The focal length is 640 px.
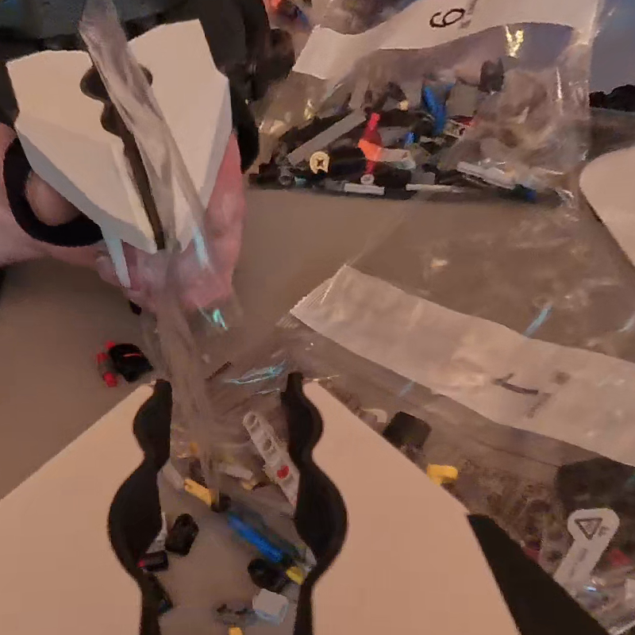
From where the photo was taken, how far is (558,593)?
0.264 feet

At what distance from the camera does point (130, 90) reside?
0.162 meters

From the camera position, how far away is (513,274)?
321 mm

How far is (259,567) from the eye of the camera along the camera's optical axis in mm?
221

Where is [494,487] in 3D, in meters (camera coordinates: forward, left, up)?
(0.231, -0.061, -0.064)

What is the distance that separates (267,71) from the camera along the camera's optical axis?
0.481 metres

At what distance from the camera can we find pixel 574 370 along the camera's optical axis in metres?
0.257

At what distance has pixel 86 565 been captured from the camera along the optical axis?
0.248 feet

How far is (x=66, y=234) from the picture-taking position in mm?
245

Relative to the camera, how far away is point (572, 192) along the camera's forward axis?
36.8cm
